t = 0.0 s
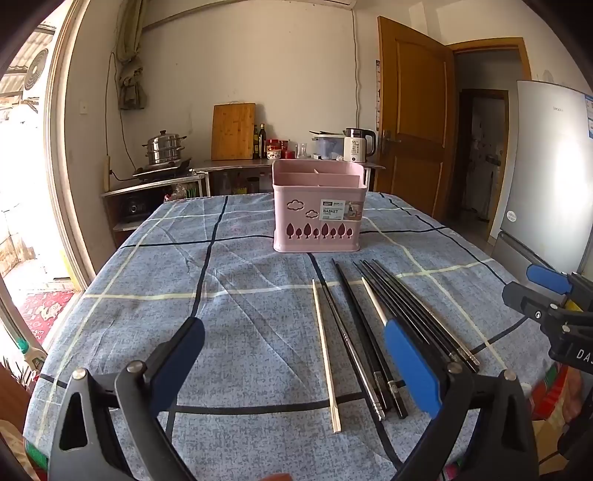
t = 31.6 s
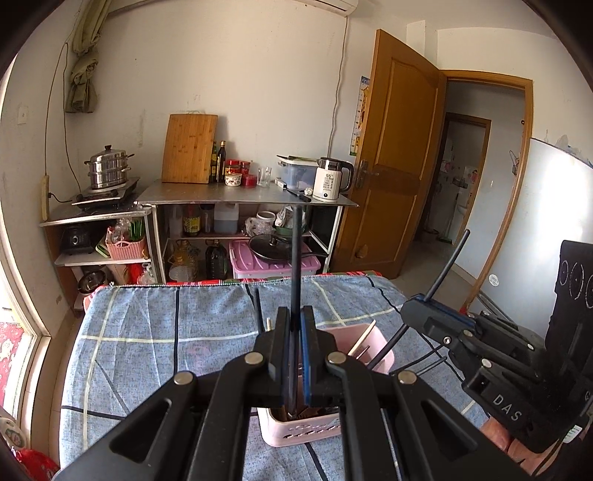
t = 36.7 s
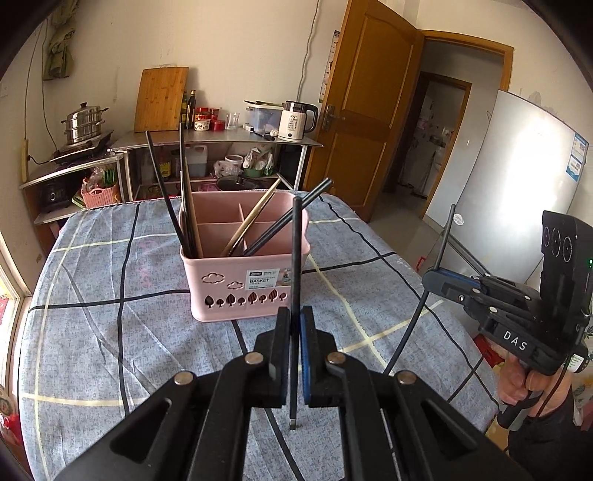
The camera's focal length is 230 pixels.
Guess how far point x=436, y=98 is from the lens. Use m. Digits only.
2.30
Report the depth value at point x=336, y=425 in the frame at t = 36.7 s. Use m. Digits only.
0.20
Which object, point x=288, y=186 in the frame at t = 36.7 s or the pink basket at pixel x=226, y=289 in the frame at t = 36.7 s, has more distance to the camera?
point x=288, y=186 in the frame at t = 36.7 s
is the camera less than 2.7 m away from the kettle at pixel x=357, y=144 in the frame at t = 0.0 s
Yes.
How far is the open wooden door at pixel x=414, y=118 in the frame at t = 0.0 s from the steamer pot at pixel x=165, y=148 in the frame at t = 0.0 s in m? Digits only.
1.72
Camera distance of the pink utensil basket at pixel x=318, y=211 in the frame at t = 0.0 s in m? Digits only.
0.34
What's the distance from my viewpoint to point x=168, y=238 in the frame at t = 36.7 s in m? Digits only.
0.38
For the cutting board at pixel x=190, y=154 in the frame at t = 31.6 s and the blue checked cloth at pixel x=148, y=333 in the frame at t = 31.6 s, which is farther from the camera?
cutting board
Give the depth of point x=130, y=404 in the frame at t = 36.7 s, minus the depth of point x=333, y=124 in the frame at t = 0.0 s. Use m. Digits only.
-1.39
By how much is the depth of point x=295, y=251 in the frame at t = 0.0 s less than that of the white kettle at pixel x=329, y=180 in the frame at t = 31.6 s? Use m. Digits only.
0.79
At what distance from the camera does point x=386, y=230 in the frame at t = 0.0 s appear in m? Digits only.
0.45
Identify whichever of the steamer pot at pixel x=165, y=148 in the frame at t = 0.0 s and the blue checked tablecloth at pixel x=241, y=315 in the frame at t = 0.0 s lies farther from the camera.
steamer pot
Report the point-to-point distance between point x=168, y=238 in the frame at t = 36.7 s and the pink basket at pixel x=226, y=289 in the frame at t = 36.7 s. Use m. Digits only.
0.21
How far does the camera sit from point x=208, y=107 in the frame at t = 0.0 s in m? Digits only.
1.33
